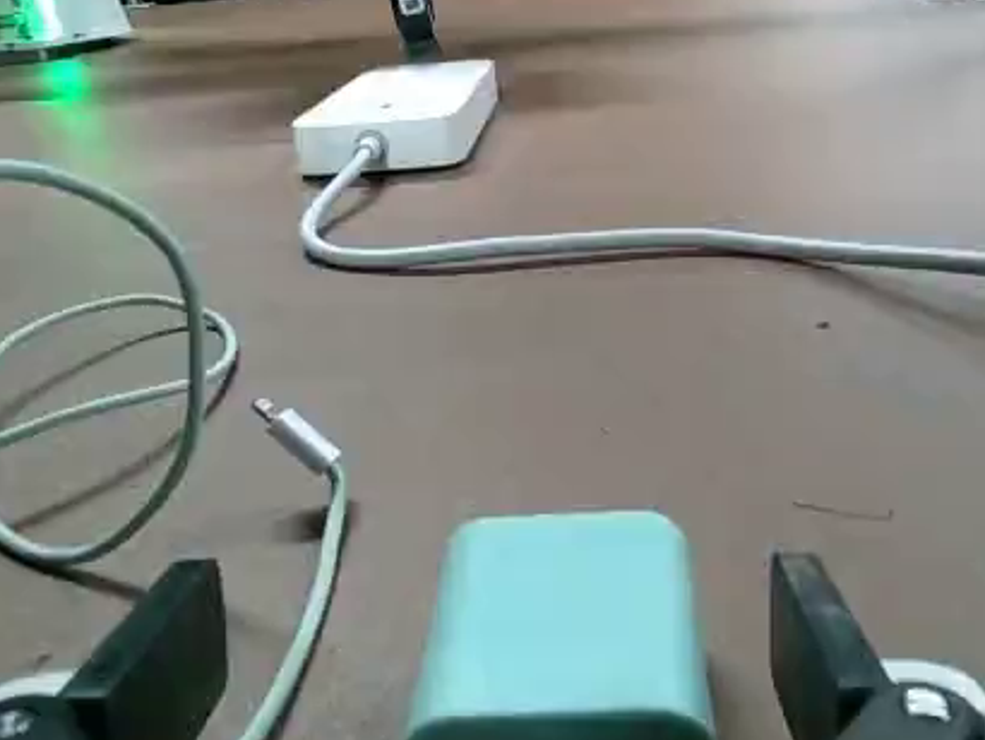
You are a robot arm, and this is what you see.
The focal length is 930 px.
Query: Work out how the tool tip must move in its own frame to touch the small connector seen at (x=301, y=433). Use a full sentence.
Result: Getting the fingertips onto the small connector seen at (x=301, y=433) requires moving 1.9 in to the left, 0.2 in up and 2.2 in forward.
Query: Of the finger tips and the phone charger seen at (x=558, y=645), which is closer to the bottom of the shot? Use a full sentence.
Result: The phone charger seen at (x=558, y=645) is nearer the bottom of the shot than the finger tips.
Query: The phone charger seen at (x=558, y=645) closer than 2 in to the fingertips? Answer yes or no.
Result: yes
